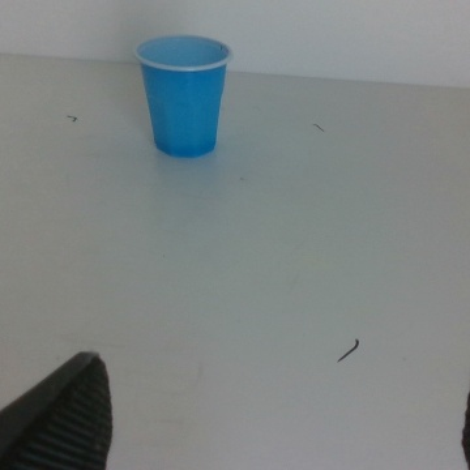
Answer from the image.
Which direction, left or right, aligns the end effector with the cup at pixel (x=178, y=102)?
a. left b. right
a
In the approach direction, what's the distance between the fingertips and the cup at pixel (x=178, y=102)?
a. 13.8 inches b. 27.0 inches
a
